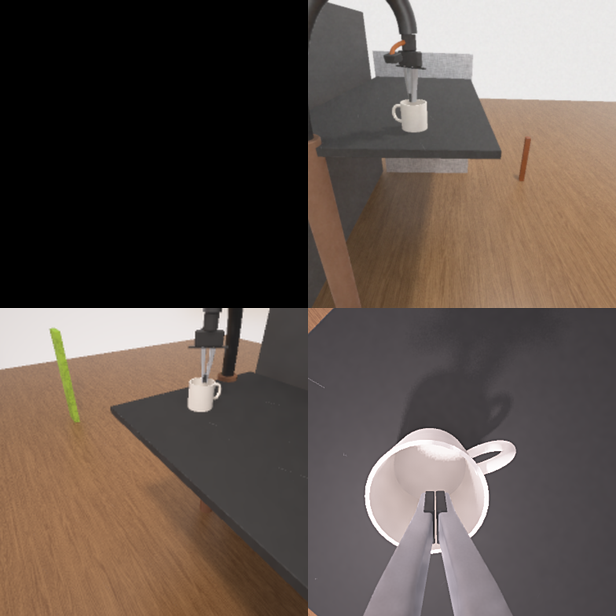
The mug located at (431, 475) appears at a camera distance of 229 mm.
The camera depth at point (505, 565) is 280 mm.
Judging by eye, point (525, 602) is 301 mm from the camera.
The camera sees point (372, 383) at a depth of 199 mm.
The distance between the lens and point (541, 389) is 228 mm.
From the viewpoint of this photo, point (548, 405) is 233 mm away.
From the viewpoint of this photo, point (574, 458) is 253 mm away.
The distance between the lens and point (613, 374) is 235 mm.
